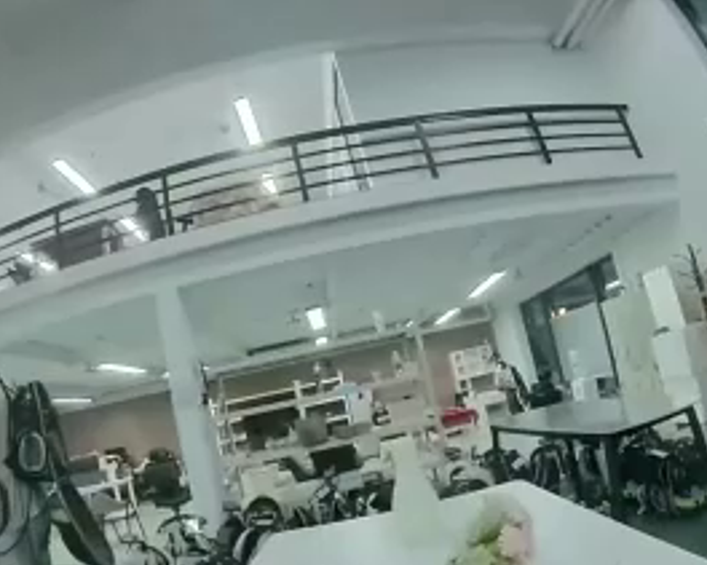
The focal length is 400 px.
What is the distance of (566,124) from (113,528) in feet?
25.125

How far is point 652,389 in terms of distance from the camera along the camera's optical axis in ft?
13.374

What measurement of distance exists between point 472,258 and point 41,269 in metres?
5.035

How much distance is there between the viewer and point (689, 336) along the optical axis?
3.465 metres

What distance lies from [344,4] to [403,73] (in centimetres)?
101.7

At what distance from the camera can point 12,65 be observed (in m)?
3.740

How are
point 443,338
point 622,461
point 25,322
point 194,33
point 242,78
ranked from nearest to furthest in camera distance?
point 622,461, point 25,322, point 194,33, point 242,78, point 443,338

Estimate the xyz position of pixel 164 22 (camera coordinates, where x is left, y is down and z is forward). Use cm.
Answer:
(199.1, -295.7, 401.8)

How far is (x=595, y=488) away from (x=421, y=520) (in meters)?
2.323

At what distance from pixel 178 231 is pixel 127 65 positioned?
6.856ft

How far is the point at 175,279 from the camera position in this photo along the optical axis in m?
3.438

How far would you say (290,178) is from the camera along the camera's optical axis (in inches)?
162.81

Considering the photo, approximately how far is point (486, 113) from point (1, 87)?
550.6 cm

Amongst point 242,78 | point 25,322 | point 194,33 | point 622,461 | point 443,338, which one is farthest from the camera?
point 443,338

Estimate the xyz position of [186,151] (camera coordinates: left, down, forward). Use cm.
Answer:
(272.4, -226.1, 648.8)

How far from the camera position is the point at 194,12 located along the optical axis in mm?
4047

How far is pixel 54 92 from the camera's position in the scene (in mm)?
3942

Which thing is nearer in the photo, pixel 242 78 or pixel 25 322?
pixel 25 322

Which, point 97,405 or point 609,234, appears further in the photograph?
point 97,405

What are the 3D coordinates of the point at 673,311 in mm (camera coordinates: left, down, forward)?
(-3436, 164, 3786)

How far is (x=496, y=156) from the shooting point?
4.099 m

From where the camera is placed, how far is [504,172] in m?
3.761

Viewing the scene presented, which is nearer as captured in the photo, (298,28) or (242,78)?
(298,28)
